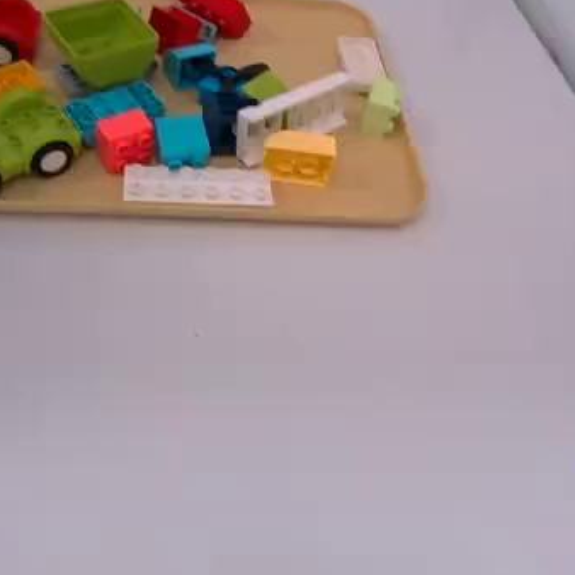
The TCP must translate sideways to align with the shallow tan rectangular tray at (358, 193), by 61 mm right.
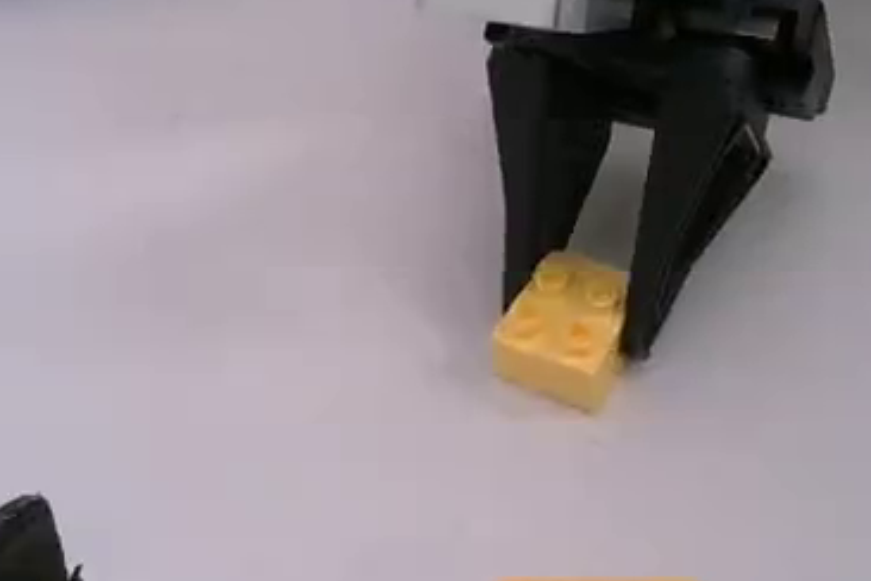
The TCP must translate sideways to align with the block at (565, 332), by 14 mm right.
